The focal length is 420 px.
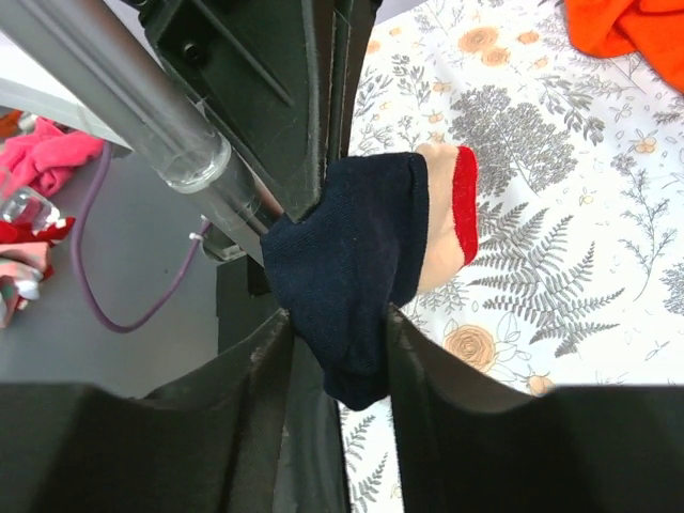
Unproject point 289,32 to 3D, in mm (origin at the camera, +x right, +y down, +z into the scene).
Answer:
(-16, -70, 128)

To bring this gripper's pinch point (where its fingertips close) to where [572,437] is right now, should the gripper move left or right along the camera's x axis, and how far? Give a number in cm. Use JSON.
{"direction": "right", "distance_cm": 2.0}

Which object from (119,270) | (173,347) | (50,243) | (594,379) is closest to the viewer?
(594,379)

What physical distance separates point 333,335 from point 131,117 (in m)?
0.09

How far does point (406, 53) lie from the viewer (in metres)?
0.52

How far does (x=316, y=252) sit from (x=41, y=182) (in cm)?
76.3

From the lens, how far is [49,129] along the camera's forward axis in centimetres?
74.7

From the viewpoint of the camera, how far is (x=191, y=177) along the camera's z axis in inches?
5.07

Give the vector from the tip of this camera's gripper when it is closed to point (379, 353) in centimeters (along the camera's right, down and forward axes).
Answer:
(1.4, 1.1, -1.1)

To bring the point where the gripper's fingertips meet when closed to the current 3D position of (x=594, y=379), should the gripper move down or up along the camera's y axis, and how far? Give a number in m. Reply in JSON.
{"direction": "down", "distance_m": 0.062}

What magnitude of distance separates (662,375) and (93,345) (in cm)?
55.9

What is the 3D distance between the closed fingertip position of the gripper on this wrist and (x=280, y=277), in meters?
0.03

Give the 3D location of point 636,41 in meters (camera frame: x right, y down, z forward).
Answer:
(0.274, -0.205, 0.386)

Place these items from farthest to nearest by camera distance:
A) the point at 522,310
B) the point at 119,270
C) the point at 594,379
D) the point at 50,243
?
the point at 50,243, the point at 119,270, the point at 522,310, the point at 594,379

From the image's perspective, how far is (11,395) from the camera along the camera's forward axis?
3.4cm

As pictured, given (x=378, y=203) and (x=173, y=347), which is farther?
(x=173, y=347)

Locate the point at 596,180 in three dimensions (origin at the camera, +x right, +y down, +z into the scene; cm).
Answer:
(21.3, -6.8, 34.9)

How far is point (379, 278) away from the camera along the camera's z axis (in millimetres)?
139

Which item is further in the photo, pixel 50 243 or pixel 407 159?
pixel 50 243

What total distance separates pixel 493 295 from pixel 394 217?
220mm

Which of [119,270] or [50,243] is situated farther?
[50,243]

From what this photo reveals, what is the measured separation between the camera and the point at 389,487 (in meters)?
0.30

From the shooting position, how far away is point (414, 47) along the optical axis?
1.706ft

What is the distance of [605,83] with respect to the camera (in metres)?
0.39

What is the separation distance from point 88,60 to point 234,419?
94mm

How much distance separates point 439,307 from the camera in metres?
0.35
